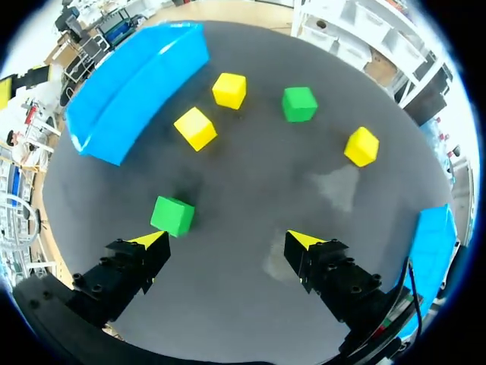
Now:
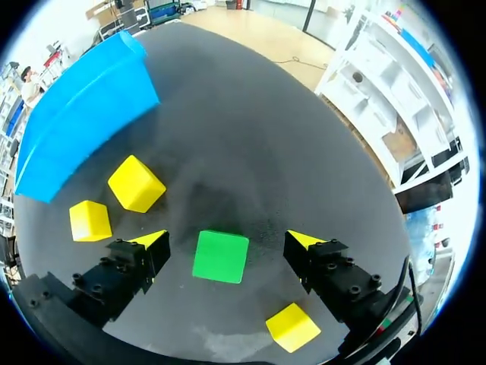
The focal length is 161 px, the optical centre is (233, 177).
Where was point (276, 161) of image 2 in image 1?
[299, 68]
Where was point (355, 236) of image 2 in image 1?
[360, 96]
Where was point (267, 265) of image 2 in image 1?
[325, 111]
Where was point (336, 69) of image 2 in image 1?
[300, 24]
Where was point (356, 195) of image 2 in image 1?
[348, 77]
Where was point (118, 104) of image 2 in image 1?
[187, 59]
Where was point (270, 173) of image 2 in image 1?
[299, 72]
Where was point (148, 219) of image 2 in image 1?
[245, 109]
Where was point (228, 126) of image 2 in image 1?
[264, 59]
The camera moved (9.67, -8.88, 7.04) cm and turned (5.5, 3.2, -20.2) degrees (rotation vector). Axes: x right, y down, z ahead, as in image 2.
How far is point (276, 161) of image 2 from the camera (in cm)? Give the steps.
Match in image 1: (299, 68)
Lens distortion: too large to triangulate
Depth by eye ≈ 13.0 cm
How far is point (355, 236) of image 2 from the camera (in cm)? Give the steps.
Match in image 1: (360, 96)
Lens distortion: too large to triangulate
Depth by eye ≈ 10.9 cm
